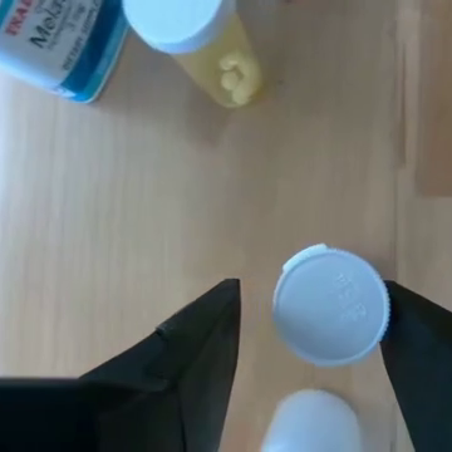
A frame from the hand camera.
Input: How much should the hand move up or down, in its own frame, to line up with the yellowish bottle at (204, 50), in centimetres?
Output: 6.7 cm up
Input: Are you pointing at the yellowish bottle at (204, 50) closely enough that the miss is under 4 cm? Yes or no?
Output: no
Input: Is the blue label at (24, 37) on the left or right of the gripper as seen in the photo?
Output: left
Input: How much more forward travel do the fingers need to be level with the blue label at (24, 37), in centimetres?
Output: about 4.7 cm
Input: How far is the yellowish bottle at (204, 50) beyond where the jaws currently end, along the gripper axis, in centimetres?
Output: about 8.1 cm
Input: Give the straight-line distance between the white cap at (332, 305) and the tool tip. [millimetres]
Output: about 24 mm
